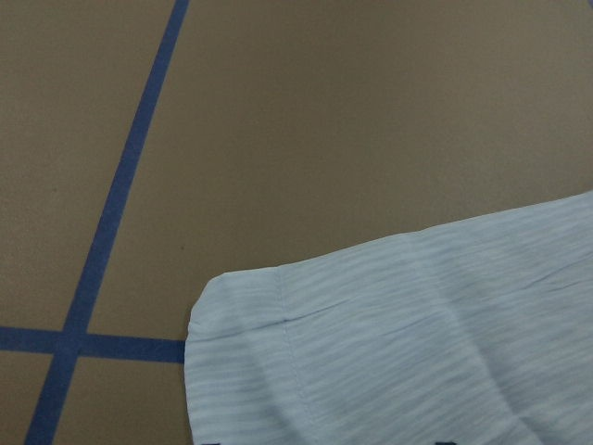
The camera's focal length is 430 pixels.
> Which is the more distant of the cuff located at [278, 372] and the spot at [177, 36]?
the spot at [177, 36]
